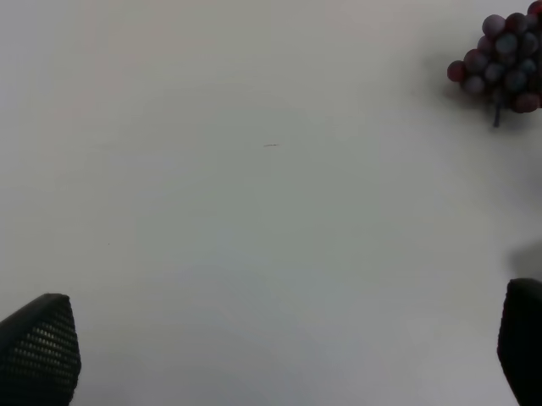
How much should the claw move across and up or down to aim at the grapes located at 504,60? right: 19.7 cm and up: 0.8 cm
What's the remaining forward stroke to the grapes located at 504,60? roughly 35.4 cm
